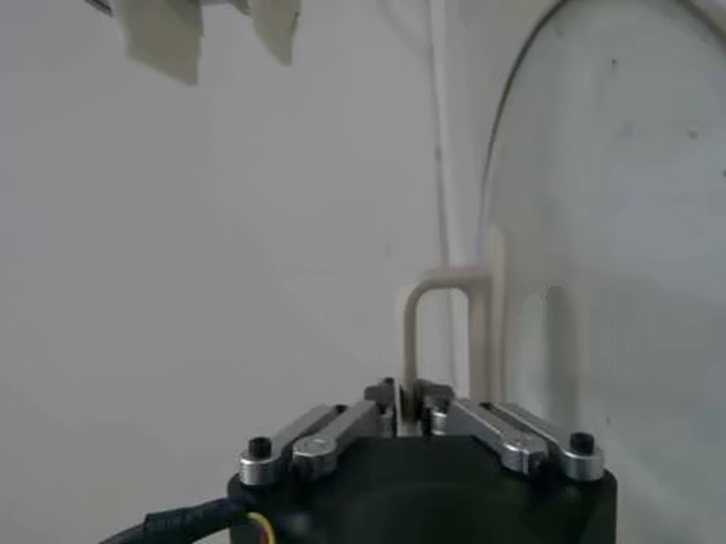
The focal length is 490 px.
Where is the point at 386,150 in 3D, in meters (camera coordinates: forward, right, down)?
(0.559, 0.028, -0.140)

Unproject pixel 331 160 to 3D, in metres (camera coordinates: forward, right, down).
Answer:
(0.563, -0.035, -0.128)

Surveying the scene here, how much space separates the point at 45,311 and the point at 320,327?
0.340m

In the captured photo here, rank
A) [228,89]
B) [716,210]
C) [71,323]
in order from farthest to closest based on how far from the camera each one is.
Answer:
1. [71,323]
2. [228,89]
3. [716,210]

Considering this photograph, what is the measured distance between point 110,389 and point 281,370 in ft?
0.722

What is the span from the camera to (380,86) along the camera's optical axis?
21.61 inches

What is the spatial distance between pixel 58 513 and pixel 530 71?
0.759 metres

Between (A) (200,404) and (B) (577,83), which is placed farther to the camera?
(A) (200,404)

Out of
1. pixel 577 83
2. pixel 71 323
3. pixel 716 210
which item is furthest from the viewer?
pixel 71 323

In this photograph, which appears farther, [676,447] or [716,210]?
[676,447]

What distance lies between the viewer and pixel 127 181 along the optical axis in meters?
0.577

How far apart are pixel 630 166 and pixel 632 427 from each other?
0.098m

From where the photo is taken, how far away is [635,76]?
156mm

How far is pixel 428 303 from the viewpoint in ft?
1.909

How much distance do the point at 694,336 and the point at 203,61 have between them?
1.839 ft

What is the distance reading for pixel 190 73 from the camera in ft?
0.934

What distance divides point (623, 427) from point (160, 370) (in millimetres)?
556

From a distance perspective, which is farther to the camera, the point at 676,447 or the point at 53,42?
the point at 53,42

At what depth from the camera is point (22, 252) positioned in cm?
59.7

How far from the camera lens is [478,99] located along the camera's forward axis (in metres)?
0.350

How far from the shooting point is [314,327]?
1.946 ft

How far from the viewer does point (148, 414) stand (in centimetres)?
62.0

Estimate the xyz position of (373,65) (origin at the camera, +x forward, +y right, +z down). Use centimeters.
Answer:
(54.6, 1.2, -23.1)
